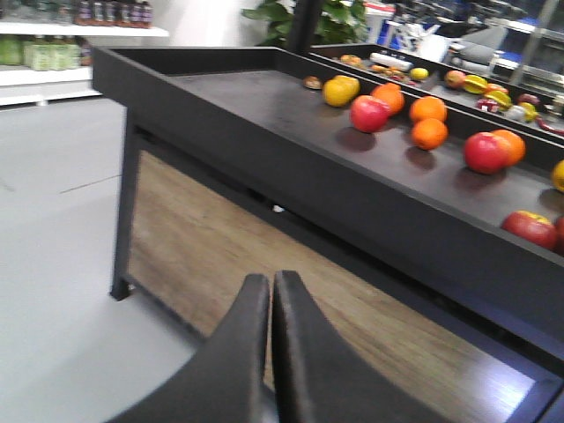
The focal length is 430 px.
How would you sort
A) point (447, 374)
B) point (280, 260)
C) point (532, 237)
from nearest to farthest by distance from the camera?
point (532, 237) → point (447, 374) → point (280, 260)

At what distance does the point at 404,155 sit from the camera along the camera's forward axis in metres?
1.013

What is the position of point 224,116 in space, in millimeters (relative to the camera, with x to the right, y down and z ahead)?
(-90, -144, 824)

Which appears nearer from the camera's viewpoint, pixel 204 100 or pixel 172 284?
pixel 204 100

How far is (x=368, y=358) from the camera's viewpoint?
2.798ft

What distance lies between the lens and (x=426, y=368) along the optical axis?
0.781 metres

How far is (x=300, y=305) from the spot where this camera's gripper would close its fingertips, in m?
0.019

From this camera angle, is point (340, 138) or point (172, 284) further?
point (172, 284)

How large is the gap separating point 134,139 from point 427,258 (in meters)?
0.773

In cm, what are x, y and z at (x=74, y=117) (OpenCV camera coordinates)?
(-112.9, -43.0, 250.7)

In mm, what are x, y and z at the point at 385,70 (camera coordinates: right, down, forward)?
(488, -528, 1881)

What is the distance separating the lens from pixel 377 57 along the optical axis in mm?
1958

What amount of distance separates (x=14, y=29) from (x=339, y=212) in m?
2.358

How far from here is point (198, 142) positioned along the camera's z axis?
2.887 ft

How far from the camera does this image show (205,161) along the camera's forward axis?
2.967 feet

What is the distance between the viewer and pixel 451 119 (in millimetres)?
1249

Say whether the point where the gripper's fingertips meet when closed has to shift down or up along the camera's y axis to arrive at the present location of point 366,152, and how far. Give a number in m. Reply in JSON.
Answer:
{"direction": "up", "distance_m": 0.119}

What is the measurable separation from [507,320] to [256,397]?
689mm

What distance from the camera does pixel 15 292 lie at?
1298mm

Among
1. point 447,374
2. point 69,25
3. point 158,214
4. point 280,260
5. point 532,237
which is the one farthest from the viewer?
point 69,25

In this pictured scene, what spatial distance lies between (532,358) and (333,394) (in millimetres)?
741

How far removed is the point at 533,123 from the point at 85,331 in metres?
1.613

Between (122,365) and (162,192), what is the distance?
18.69 inches

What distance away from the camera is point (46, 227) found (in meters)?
1.589

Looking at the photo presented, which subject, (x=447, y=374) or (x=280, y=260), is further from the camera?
(x=280, y=260)

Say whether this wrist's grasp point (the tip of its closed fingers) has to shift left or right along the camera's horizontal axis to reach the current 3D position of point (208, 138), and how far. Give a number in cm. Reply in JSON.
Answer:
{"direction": "left", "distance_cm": 12.6}

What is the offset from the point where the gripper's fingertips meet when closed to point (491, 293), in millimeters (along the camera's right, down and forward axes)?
(305, 109, 491)
